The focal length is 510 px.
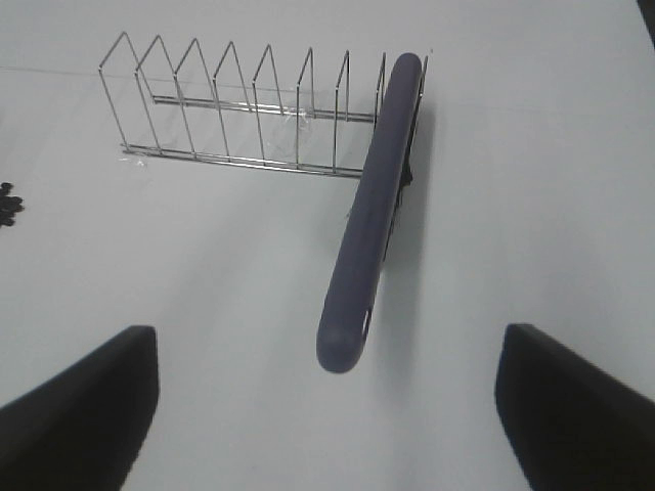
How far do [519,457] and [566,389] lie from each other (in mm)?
28

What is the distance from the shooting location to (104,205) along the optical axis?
1.605 feet

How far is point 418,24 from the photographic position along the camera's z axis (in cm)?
65.9

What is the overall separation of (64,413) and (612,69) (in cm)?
68.5

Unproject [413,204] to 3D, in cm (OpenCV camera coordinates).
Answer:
(8.3, -2.3, 49.4)

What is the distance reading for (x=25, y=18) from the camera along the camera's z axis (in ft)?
2.164

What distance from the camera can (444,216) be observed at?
0.486 m

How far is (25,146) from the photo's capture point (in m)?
0.532

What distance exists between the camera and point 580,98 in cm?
57.9

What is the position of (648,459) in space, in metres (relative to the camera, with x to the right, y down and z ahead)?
(0.044, 0.032, 0.070)

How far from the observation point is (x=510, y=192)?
50.3 cm

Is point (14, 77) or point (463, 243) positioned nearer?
point (463, 243)

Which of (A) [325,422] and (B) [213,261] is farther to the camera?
(B) [213,261]

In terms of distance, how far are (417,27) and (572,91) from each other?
205 millimetres

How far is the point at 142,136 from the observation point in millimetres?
542

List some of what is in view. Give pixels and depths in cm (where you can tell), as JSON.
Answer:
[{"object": "wire rack", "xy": [235, 113]}, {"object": "brush handle", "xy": [374, 214], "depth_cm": 33.1}]

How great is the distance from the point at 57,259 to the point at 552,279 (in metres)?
0.432

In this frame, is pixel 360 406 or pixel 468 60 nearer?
pixel 360 406
